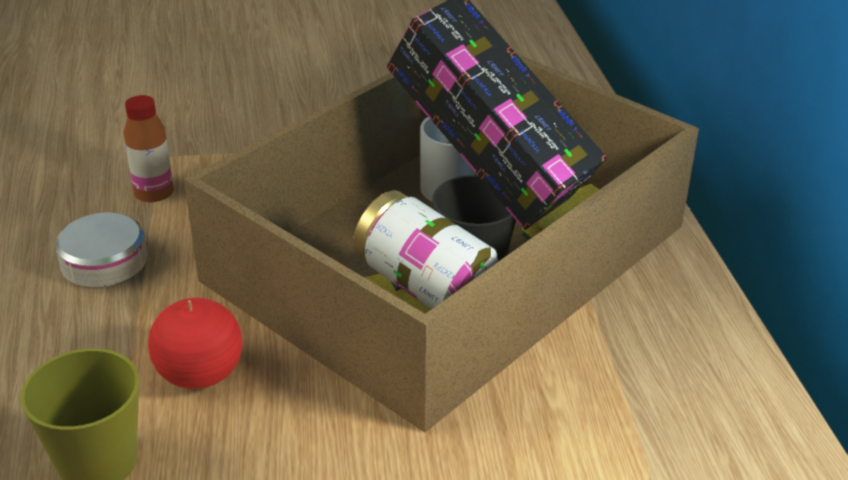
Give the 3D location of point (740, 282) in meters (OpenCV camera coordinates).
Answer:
(0.365, 0.049, 1.341)

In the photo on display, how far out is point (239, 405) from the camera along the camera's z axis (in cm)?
100.3

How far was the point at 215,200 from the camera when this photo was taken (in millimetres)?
1044

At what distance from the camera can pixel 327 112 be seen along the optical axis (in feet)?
3.824

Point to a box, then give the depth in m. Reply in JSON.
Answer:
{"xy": [494, 110], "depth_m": 1.036}

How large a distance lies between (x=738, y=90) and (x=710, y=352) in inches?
14.35

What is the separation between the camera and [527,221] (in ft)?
3.524

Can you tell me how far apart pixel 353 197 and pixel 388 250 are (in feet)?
0.819

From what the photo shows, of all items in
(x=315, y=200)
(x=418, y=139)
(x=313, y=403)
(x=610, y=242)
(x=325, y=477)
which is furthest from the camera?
(x=418, y=139)

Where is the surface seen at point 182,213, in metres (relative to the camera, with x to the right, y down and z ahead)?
(-0.255, -0.028, 1.229)

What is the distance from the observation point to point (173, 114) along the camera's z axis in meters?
1.393

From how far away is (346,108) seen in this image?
1185 millimetres

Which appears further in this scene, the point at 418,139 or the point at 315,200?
the point at 418,139

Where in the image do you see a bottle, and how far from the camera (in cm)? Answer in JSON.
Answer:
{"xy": [147, 150], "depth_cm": 120.6}

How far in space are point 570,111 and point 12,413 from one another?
0.632 m

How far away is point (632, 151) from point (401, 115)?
0.251m

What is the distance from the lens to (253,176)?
3.682ft

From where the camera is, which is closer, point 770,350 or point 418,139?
point 770,350

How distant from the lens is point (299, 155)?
1.161 meters
